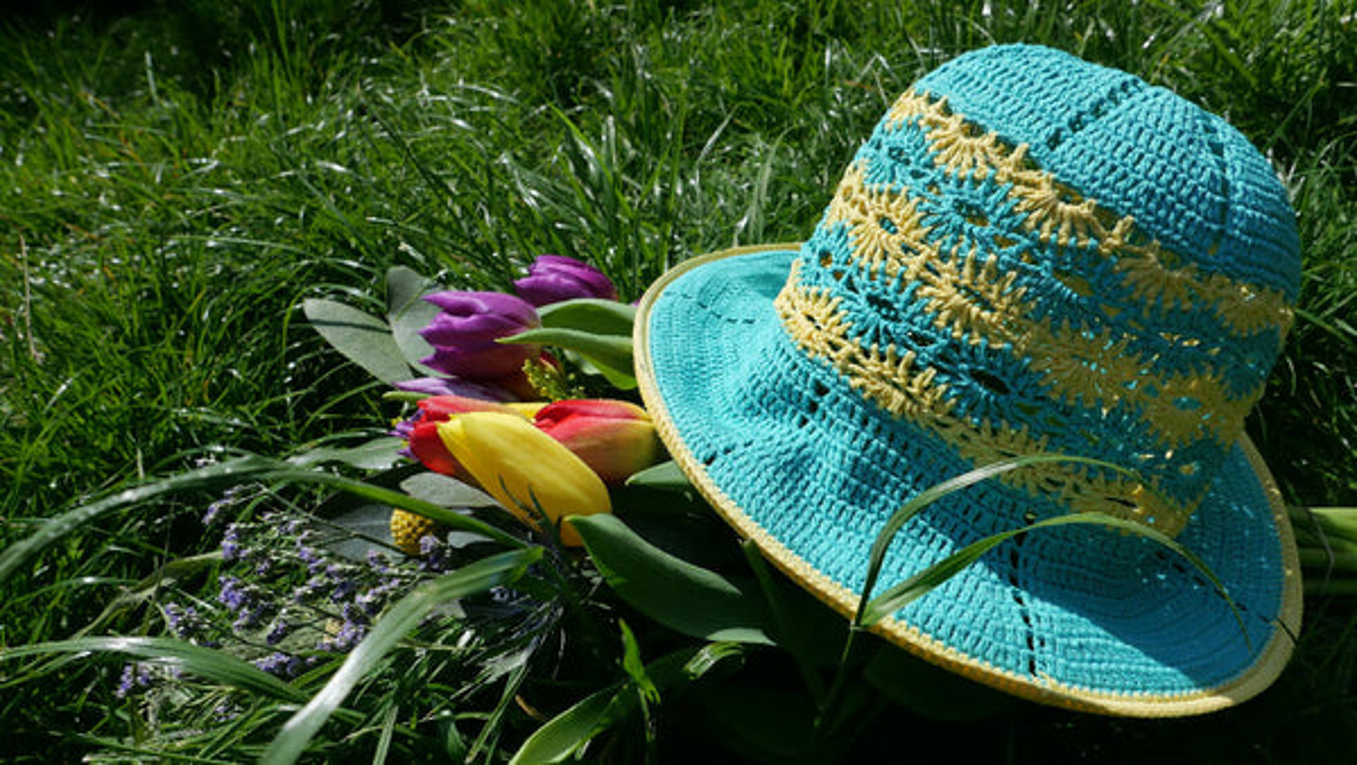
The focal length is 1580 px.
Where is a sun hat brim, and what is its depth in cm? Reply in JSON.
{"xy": [1003, 598], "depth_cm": 67.2}
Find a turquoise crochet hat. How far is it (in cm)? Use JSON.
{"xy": [998, 358], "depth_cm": 66.6}
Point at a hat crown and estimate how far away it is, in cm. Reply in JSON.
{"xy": [1057, 277], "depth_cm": 65.4}
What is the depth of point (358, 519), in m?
0.831
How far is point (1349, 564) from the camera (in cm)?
83.8
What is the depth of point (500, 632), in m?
0.784
